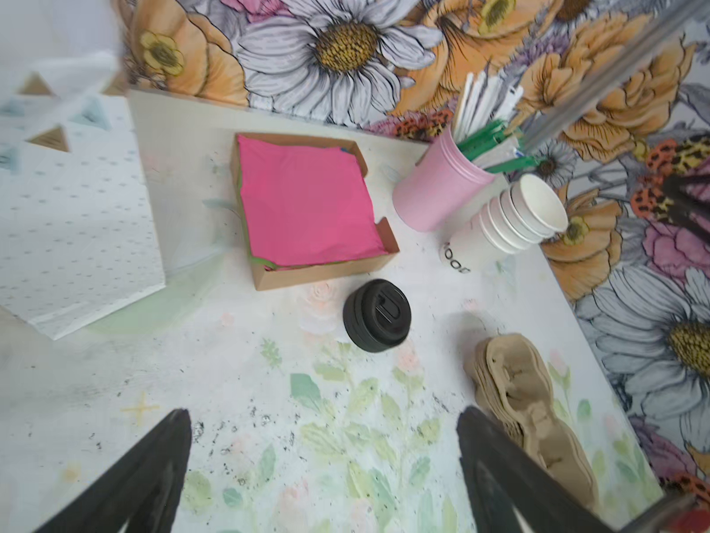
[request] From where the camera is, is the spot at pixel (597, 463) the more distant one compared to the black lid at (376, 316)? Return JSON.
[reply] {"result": true}
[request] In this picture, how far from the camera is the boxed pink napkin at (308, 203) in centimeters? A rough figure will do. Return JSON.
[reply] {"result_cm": 43}
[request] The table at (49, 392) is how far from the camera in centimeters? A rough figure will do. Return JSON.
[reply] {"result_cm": 25}
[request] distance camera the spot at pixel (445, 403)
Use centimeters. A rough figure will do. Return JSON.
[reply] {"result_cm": 45}
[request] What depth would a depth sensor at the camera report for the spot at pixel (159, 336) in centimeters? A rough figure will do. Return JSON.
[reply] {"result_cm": 31}
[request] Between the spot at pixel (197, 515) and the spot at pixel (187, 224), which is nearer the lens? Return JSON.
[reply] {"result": "spot at pixel (197, 515)"}
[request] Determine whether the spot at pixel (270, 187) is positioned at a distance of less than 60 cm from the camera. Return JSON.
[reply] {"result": true}
